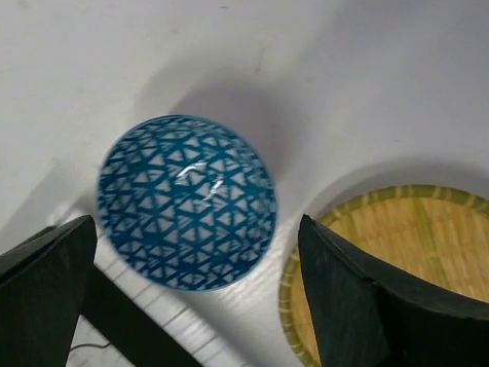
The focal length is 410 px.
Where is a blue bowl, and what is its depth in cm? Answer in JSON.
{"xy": [186, 203], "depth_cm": 25.3}
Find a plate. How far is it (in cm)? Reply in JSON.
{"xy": [417, 262], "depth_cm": 28.5}
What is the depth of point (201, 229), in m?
0.255
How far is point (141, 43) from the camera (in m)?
0.295
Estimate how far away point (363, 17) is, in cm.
26.2
